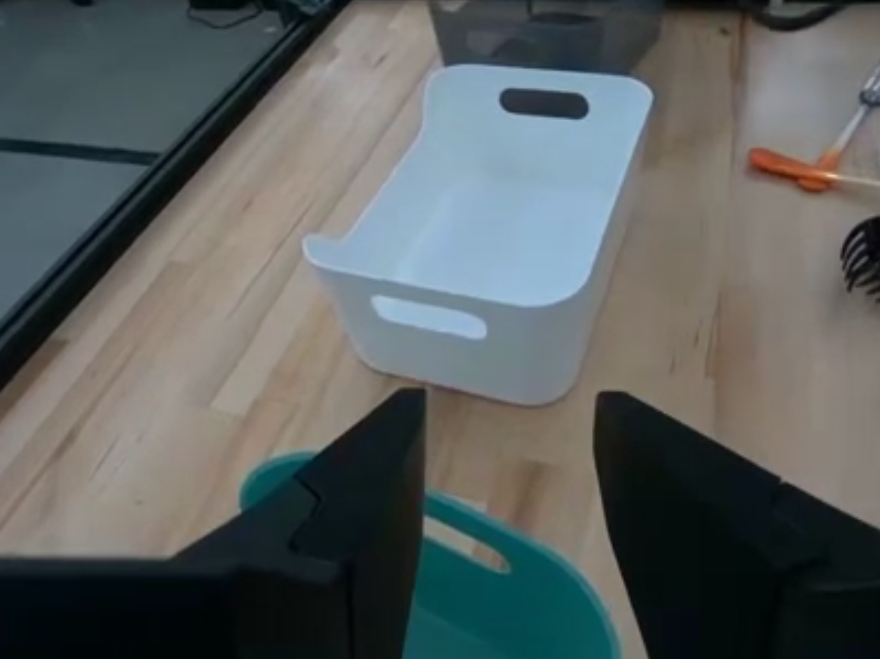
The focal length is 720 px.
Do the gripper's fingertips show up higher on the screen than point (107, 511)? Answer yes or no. yes
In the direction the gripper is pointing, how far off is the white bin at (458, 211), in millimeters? roughly 370 millimeters
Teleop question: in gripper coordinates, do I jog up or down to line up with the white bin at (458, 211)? down
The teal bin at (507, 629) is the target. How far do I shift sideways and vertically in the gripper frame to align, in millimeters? right 8 millimeters / down 146 millimeters
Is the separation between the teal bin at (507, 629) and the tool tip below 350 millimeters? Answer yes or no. yes
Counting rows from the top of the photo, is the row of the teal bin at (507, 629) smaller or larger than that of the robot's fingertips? larger
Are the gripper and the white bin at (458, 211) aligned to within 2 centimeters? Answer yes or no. no
